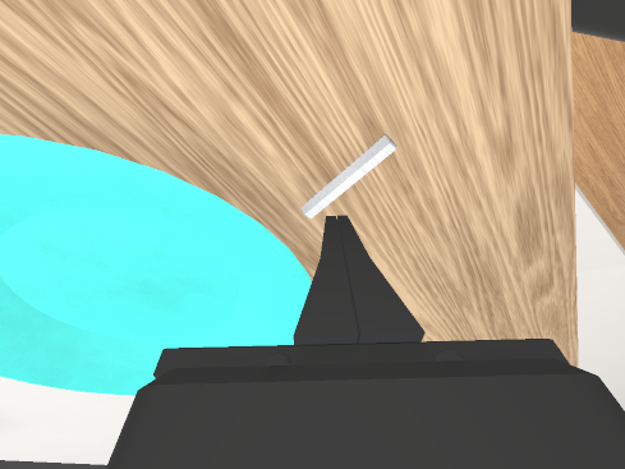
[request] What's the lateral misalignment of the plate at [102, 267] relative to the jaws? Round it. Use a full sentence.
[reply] With respect to the gripper tips, the lateral displacement of the plate at [102, 267] is 12 cm to the left.
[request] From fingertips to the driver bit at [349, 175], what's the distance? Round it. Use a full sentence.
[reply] The straight-line distance between the gripper tips and the driver bit at [349, 175] is 2 cm.
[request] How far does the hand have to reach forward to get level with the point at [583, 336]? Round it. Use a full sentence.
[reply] In the pointing direction, the distance still to close between the jaws and the point at [583, 336] is 3 cm.
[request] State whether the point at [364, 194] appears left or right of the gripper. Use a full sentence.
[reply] To line up with the point at [364, 194], the gripper must shift right.
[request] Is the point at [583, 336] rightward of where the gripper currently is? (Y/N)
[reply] Y
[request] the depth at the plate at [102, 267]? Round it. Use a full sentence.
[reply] The plate at [102, 267] has a depth from the camera of 14 cm.
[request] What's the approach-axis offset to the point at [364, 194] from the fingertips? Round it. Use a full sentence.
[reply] Along the gripper's pointing direction, the point at [364, 194] lies ahead of the fingertips by 2 cm.
